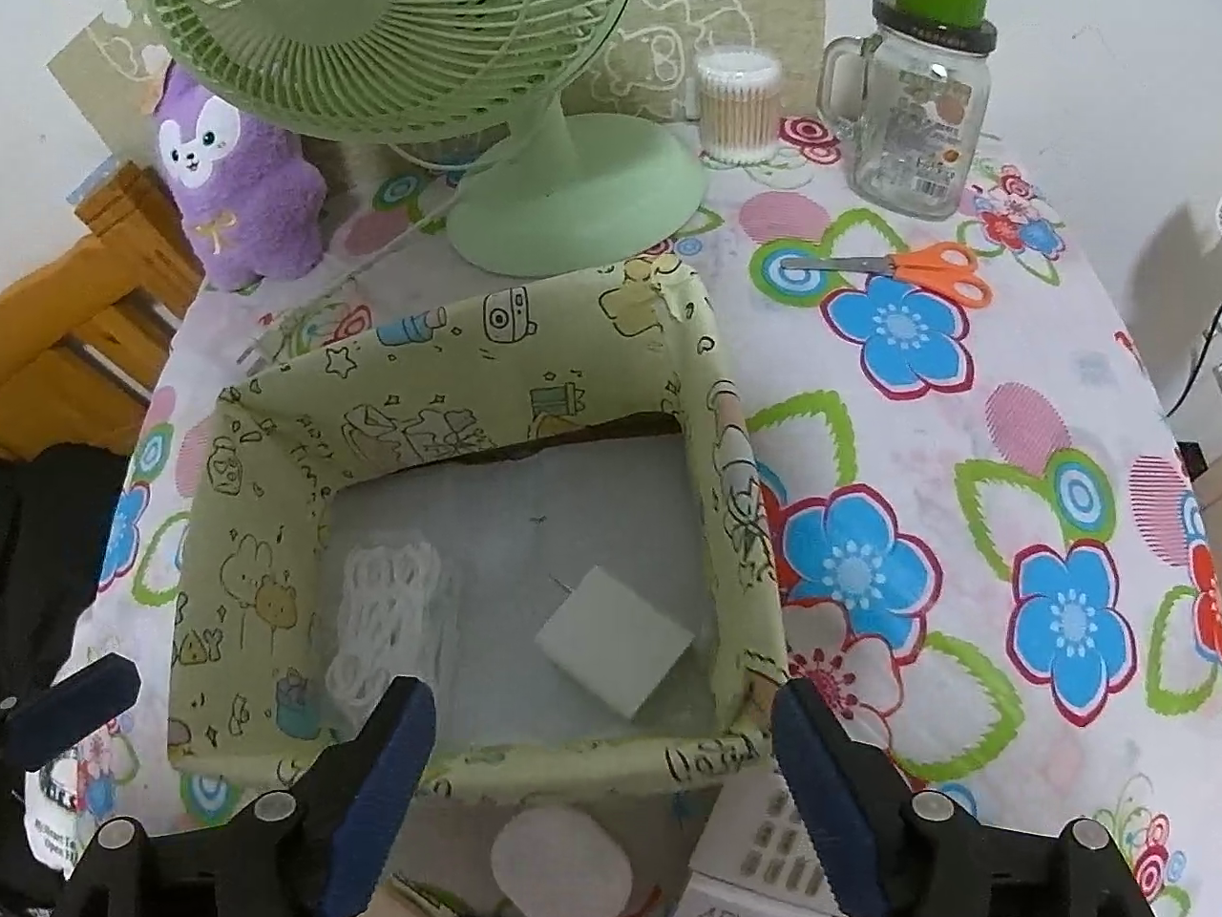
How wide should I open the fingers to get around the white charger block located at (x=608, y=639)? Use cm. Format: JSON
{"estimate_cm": 4.5}
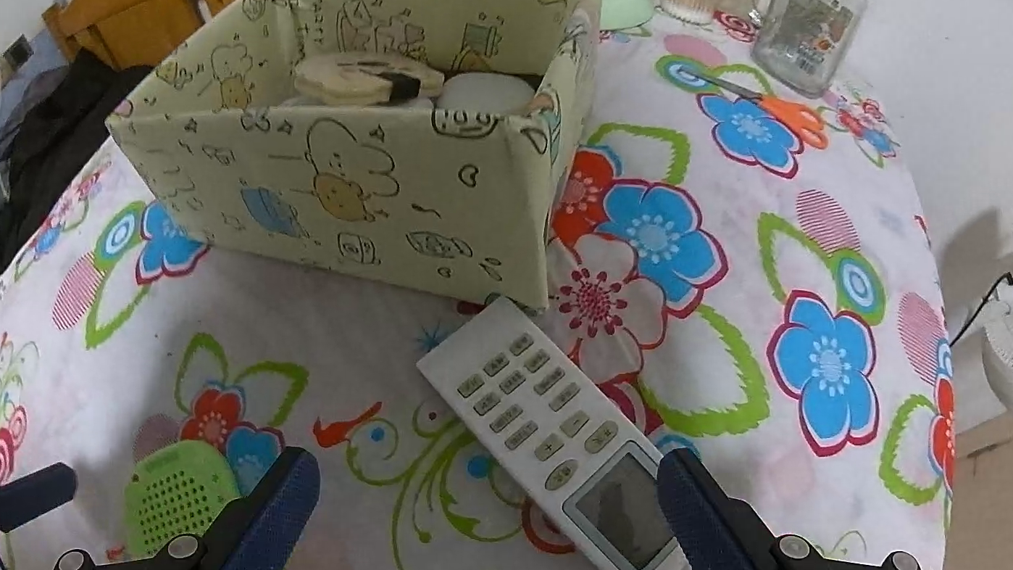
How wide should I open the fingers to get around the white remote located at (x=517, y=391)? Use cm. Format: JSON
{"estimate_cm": 4.4}
